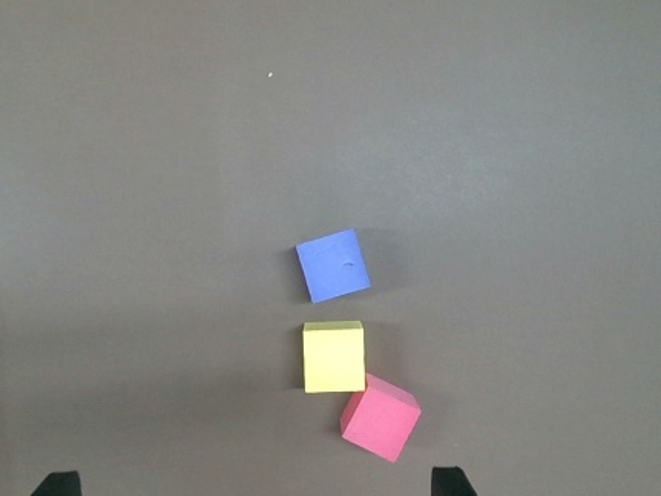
Input: Is the pink block @ x=379, y=415 narrow enough to fit between gripper fingers that open to 3 cm?
Output: No
Input: With the gripper fingers opening to 10 cm, is the yellow block @ x=332, y=344 narrow enough to fit between them?
Output: Yes
